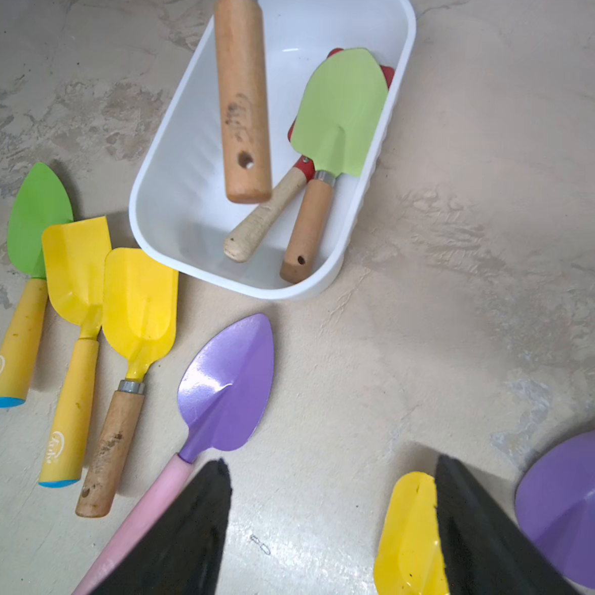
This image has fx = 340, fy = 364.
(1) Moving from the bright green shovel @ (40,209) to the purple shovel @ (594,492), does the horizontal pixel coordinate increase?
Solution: yes
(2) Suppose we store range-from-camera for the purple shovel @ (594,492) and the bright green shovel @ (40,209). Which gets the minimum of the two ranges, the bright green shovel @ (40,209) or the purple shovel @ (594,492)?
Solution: the purple shovel
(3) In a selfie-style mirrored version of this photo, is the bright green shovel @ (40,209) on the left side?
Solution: no
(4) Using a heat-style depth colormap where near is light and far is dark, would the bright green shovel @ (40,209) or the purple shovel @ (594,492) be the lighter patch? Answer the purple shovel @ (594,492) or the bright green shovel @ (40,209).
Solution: the purple shovel
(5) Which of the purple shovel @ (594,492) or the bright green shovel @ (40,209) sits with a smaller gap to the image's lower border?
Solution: the purple shovel
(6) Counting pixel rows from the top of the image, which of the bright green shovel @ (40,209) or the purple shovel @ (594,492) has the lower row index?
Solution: the bright green shovel
